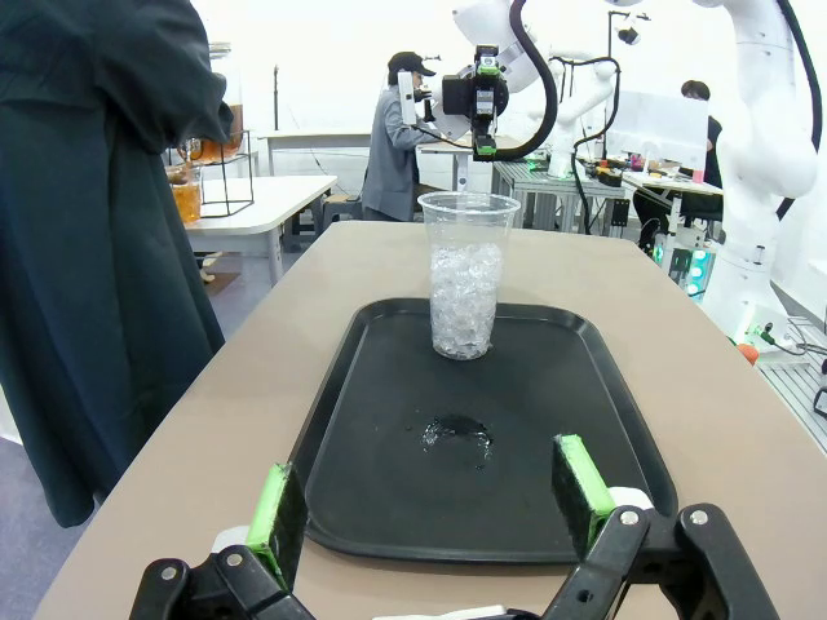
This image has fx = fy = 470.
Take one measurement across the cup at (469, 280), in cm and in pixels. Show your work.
Physical span ≈ 16.0 cm
Edges: (469, 193), (469, 359)
Apparent span = 359 - 193 = 166 px
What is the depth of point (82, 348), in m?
0.354
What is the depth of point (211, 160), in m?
0.884
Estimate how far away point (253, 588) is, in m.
0.081
